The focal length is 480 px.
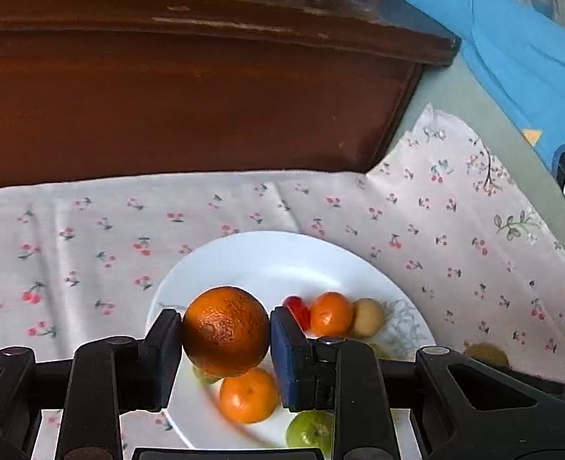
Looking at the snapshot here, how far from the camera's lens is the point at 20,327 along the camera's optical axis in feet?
0.835

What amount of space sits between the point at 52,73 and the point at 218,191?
17.0 cm

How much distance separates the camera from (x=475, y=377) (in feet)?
0.296

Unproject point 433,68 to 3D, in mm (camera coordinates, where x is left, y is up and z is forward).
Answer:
(-153, 157, 440)

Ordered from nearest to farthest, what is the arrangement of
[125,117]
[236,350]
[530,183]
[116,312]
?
[236,350]
[116,312]
[125,117]
[530,183]

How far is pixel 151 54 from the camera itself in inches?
11.82

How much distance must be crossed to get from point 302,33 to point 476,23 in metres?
0.181

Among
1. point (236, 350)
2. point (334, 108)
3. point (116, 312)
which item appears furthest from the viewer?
point (334, 108)

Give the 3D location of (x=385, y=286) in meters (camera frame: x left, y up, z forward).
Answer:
(-0.080, -0.044, 0.363)

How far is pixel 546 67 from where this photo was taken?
330mm

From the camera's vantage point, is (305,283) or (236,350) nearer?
(236,350)

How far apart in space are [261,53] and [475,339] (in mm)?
286

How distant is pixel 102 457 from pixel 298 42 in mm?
318

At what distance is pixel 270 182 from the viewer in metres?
0.422

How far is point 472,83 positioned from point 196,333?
368 millimetres

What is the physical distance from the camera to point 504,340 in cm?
37.5

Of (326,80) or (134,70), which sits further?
(326,80)

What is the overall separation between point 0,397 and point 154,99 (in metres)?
0.291

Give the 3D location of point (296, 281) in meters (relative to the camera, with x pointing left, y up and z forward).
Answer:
(-0.011, -0.038, 0.351)

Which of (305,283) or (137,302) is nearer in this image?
(137,302)

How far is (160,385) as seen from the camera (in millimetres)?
105

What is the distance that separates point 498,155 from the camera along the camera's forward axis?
0.383m

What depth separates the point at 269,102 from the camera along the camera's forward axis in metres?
0.379
